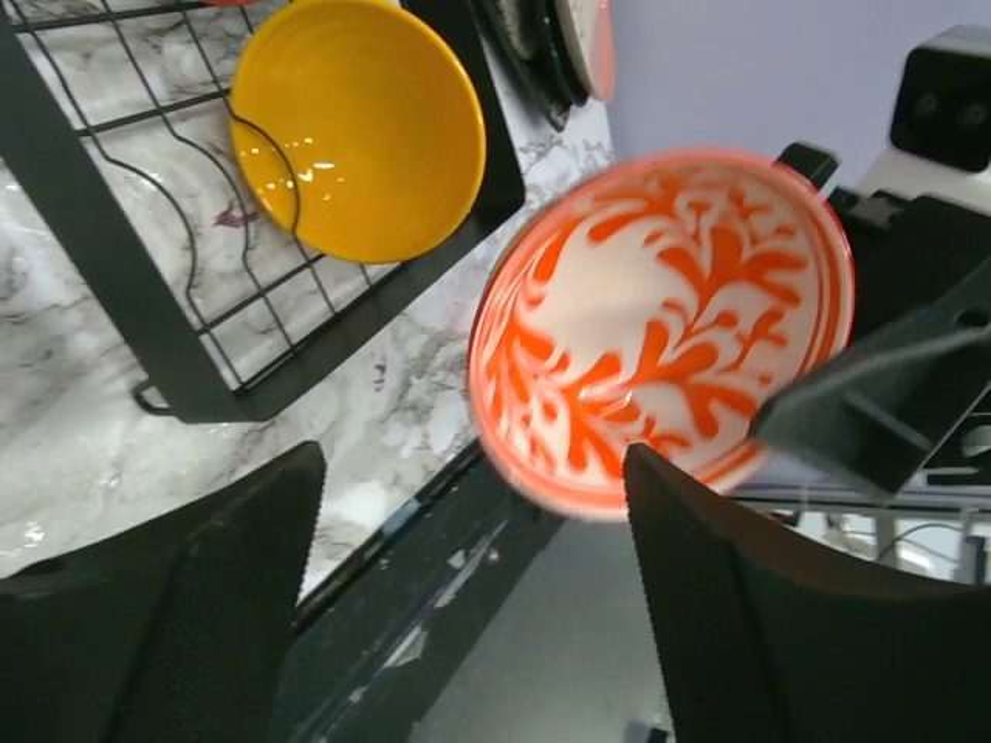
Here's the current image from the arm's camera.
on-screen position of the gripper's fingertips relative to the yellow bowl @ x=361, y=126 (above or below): below
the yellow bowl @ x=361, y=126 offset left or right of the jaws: left by 6.3 cm
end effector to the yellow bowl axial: 21.0 cm
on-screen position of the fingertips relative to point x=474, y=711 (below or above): above
